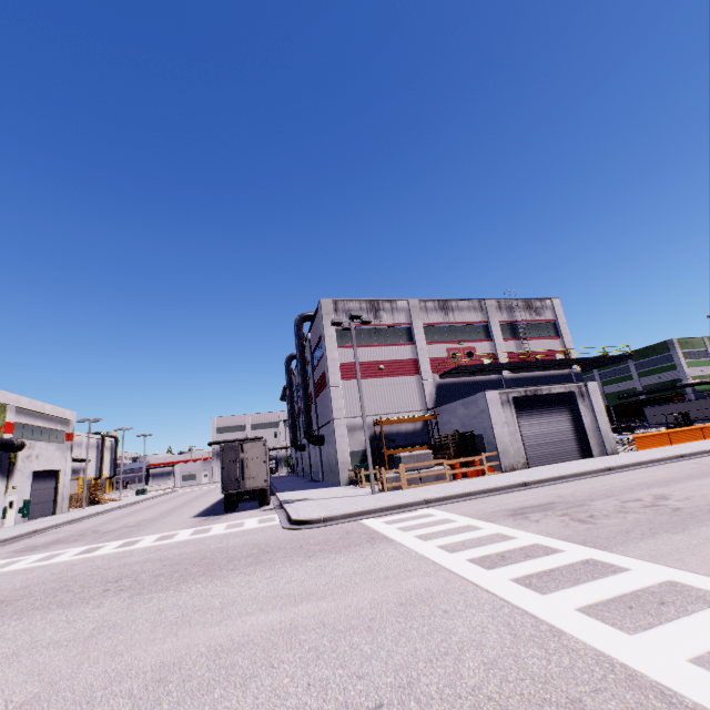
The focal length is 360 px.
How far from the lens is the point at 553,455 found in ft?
73.8

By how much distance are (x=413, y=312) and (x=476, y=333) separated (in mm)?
6581

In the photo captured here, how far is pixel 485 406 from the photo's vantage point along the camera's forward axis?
72.1ft

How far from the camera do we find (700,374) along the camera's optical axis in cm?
6347

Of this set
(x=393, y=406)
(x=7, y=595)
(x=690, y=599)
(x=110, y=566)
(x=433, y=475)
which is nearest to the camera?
(x=690, y=599)

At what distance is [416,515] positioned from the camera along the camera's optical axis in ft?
42.7

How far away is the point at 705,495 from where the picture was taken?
1040 centimetres

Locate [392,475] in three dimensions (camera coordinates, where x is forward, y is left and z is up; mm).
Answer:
(19328, -2023, -6553)

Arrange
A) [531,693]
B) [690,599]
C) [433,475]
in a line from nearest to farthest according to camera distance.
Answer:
[531,693] → [690,599] → [433,475]

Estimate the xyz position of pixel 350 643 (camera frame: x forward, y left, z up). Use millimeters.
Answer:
(4773, 67, -3886)

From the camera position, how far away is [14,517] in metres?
31.0

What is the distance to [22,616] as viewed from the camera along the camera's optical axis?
24.9 feet

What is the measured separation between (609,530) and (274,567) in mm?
7983

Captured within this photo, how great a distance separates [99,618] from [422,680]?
261 inches

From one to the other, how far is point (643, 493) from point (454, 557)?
8431 mm

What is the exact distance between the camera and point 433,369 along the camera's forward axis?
30.8 m

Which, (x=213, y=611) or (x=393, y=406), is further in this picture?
(x=393, y=406)

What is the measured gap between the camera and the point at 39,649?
5.84m

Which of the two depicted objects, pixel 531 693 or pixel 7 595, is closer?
pixel 531 693

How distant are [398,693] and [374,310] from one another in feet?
93.3

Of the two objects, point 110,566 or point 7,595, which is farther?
point 110,566

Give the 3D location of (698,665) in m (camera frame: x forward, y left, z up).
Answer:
(3.54, -3.42, -3.09)

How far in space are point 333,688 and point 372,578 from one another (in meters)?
3.37
